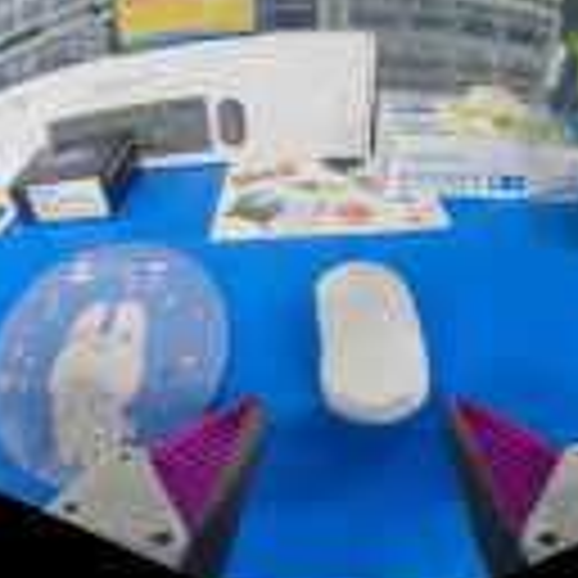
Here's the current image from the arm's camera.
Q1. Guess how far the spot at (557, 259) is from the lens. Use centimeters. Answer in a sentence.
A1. Along the camera's viewing axis, the spot at (557, 259) is 28.4 cm out.

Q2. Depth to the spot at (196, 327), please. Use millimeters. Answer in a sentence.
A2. From the viewpoint of this photo, the spot at (196, 327) is 265 mm away.

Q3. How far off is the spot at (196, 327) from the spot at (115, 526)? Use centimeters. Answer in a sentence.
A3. A straight line from the spot at (115, 526) to the spot at (196, 327) would be 19.5 cm long.

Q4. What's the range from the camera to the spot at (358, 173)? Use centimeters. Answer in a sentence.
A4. In this image, the depth of the spot at (358, 173) is roughly 38.5 cm.

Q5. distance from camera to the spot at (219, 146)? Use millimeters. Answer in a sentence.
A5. The range from the camera to the spot at (219, 146) is 403 mm.

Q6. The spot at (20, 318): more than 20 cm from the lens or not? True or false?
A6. true

